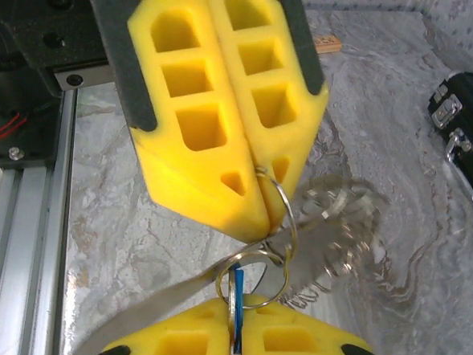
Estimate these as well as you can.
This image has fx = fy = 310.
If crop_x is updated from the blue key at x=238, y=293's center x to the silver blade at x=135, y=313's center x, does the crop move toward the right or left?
left
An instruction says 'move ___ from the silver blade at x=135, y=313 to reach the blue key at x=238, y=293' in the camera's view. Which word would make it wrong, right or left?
left
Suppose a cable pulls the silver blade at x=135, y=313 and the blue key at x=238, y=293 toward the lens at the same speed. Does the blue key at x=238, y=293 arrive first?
yes
